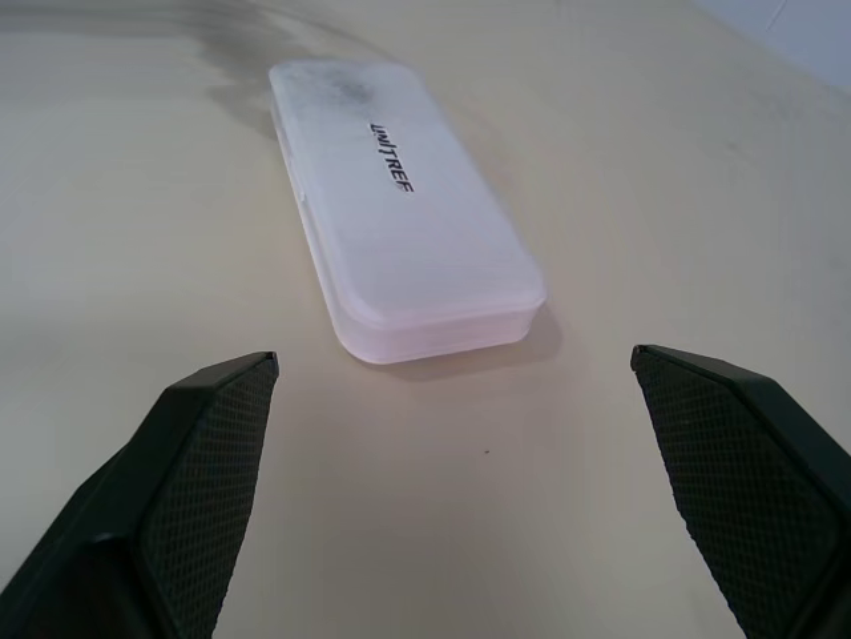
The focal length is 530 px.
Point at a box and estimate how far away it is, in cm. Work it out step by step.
Position in the image: (399, 207)
Edges: (305, 230), (480, 178)
Size in pixels = √((480 − 305)² + (230 − 178)²) = 183 px
Actual size ≈ 7.1 cm
Distance from the camera = focal length × actual size ÷ size in pixels = 530 × 7.1 ÷ 183 = 20.6 cm
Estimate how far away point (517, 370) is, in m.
0.186
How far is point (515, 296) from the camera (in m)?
0.169
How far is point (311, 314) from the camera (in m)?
0.192
